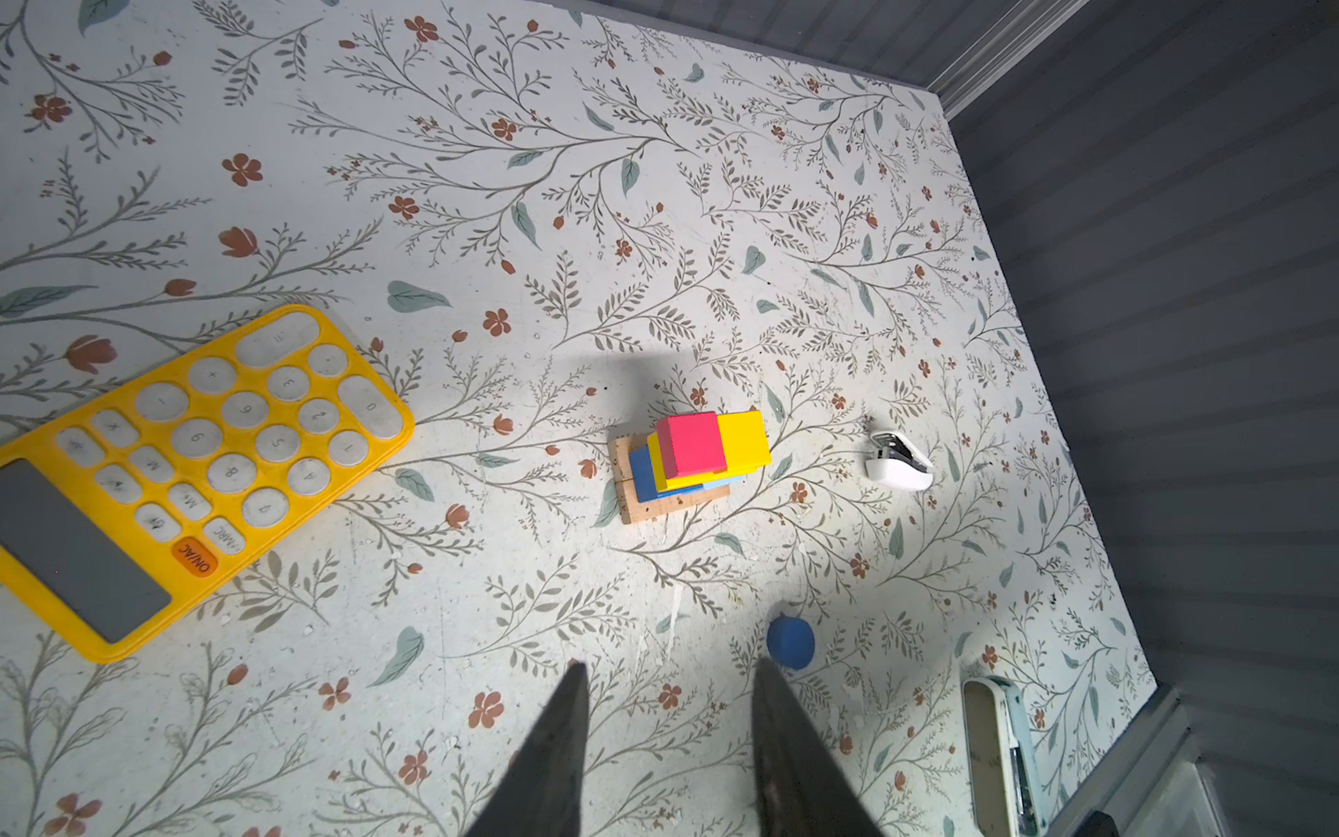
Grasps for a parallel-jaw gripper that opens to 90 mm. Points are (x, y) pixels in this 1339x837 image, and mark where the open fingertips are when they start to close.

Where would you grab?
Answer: [[895, 518], [898, 425]]

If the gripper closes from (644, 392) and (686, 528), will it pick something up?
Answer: Yes

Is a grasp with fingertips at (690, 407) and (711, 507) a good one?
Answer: Yes

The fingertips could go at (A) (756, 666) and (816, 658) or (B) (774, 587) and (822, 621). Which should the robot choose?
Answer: A

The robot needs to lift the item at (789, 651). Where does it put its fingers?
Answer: [[781, 683], [789, 599]]

